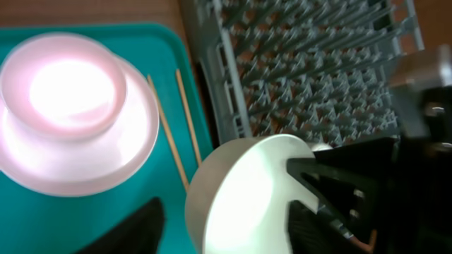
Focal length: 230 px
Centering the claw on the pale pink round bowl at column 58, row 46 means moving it 21 cm to the left and 4 cm up.
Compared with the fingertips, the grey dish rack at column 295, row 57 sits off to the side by 14 cm to the right.
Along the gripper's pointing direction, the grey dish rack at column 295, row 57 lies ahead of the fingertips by 40 cm.
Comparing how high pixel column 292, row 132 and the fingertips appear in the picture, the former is higher.
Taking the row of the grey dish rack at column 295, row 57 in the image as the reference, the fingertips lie below it.
